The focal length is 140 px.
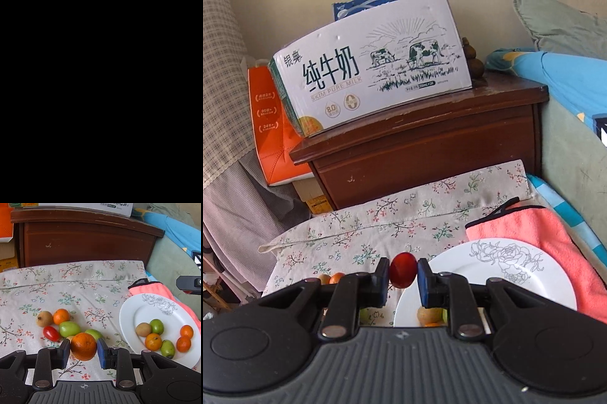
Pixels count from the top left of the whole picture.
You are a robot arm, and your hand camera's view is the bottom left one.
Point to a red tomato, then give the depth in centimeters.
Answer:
[51,333], 21.2 centimeters

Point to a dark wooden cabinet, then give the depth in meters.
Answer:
(84, 243), 0.375 meters

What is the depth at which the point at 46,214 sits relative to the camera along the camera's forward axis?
0.265 m

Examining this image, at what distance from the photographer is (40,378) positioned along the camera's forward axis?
61mm

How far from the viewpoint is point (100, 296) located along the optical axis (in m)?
0.336

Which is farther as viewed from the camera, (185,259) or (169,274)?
(169,274)

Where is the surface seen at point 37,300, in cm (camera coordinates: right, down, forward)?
(-13.2, -0.7, 28.3)

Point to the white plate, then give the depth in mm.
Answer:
[131,313], 295 mm

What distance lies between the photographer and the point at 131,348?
226 millimetres

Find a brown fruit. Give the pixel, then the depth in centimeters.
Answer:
[44,318], 22.4 centimeters

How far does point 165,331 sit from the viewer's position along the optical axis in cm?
28.2

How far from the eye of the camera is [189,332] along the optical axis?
25.7cm

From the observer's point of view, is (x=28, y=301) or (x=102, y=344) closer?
(x=102, y=344)

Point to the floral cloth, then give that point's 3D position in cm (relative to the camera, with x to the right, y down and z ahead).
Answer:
[7,309], at (-18.3, 1.0, 24.2)

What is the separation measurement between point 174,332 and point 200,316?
189 mm

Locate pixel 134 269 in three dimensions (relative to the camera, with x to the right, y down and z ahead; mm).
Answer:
(120, -115, 479)

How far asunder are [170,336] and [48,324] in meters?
0.245

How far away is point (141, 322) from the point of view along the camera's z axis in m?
0.260

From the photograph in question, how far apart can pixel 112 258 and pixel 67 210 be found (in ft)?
0.710

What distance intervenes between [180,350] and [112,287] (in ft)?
0.759

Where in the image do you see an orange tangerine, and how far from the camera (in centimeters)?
(83, 348), 13.6 centimeters

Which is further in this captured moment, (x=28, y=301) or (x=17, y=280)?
(x=17, y=280)

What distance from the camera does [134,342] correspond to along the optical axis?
0.781 ft
